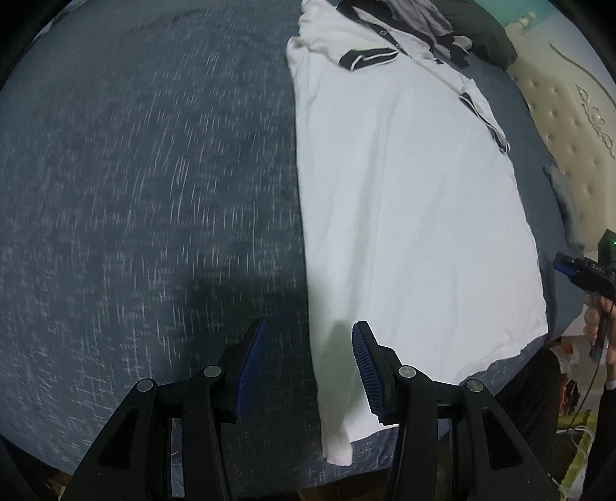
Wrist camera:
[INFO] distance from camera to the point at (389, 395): 7 cm
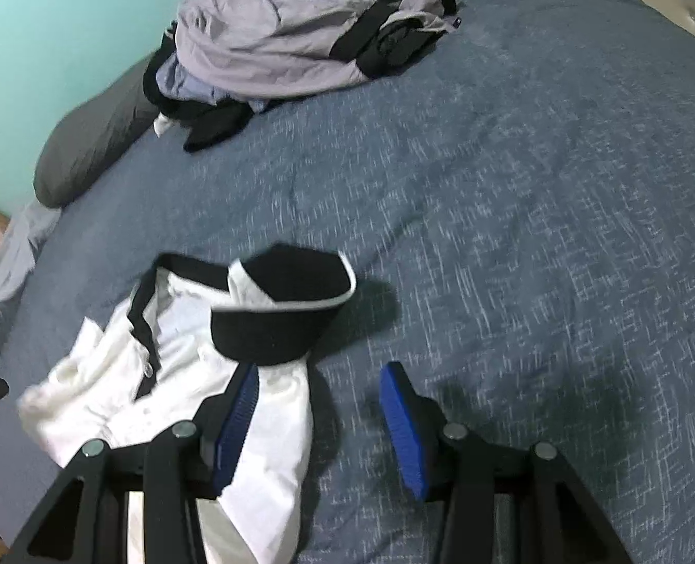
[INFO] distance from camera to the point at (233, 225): 31 cm
